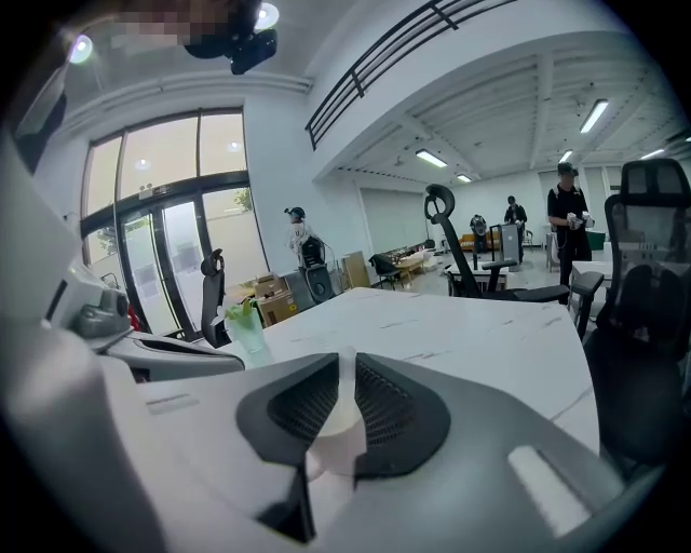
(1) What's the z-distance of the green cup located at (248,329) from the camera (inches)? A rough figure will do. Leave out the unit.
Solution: 14
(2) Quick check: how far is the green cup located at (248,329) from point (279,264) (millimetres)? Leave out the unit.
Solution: 2676
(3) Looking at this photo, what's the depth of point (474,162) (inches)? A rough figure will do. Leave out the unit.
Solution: 125
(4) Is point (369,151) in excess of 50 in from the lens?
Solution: Yes
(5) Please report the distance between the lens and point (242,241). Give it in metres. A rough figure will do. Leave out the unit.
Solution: 2.65
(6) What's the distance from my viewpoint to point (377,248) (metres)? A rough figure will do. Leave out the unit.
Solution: 4.11
